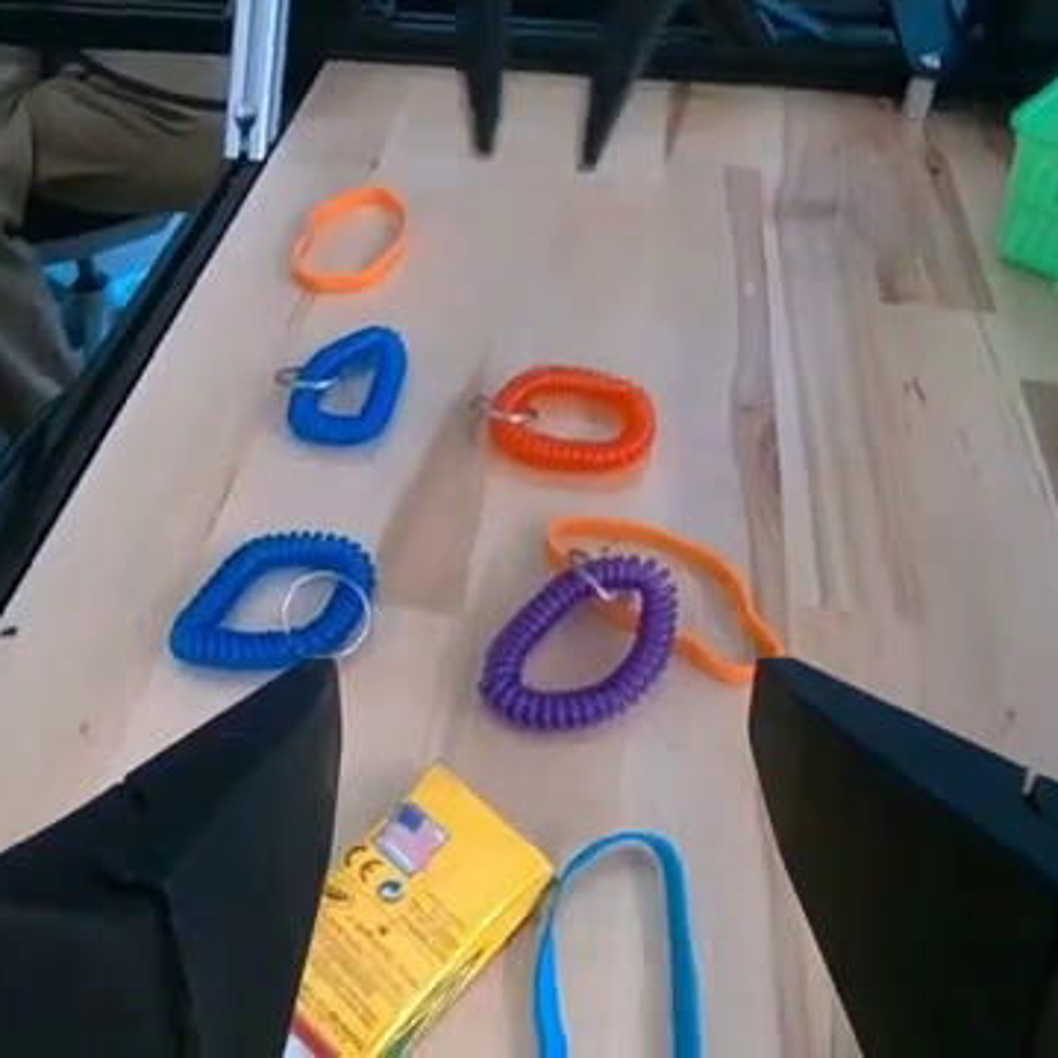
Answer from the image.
Question: which one is more distant the yellow box or the blue coil seen at 210,645
Answer in JSON.
Answer: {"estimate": "blue coil"}

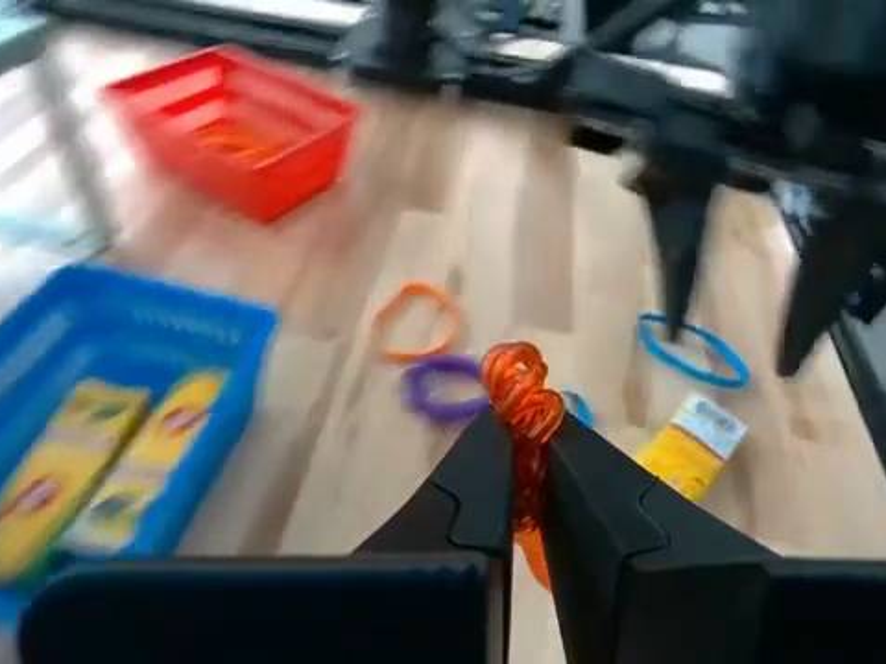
Question: which one is more distant the yellow box seen at 687,452 or the red basket
Answer in JSON.
Answer: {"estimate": "red basket"}

